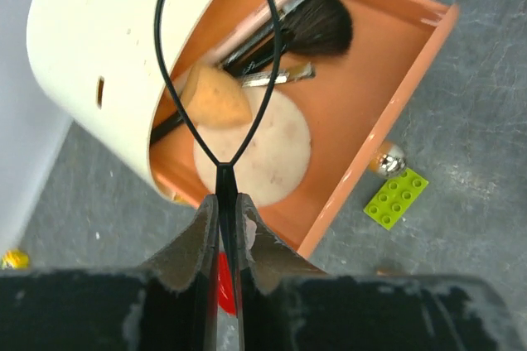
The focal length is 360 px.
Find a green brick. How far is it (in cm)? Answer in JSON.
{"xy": [398, 193], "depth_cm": 36.7}
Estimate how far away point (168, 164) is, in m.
0.29
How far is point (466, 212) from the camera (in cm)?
35.7
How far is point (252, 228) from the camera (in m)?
0.10
